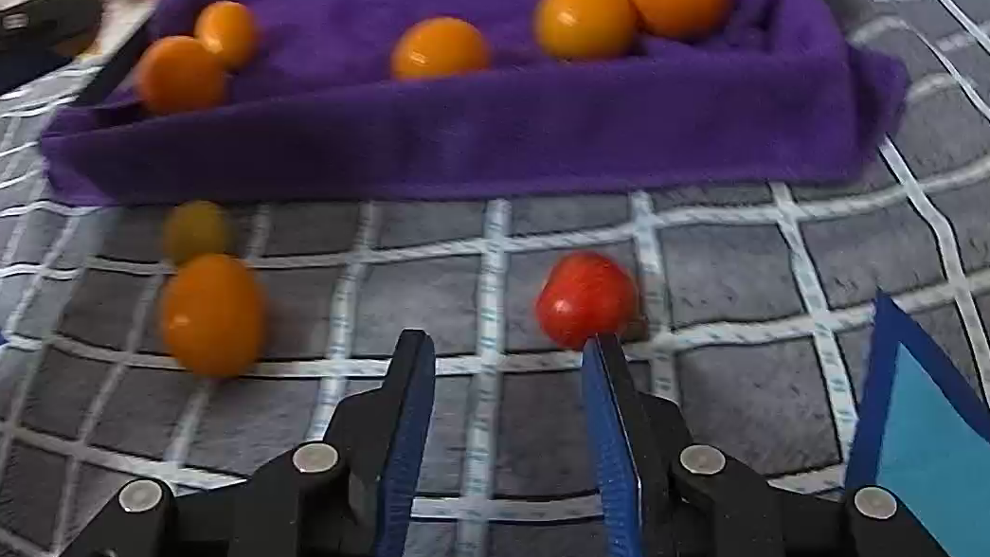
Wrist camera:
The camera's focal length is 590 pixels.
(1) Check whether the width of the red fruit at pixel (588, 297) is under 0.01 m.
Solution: no
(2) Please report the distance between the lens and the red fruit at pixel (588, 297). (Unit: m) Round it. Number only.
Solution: 0.13
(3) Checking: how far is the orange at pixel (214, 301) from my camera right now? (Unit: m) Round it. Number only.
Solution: 0.14
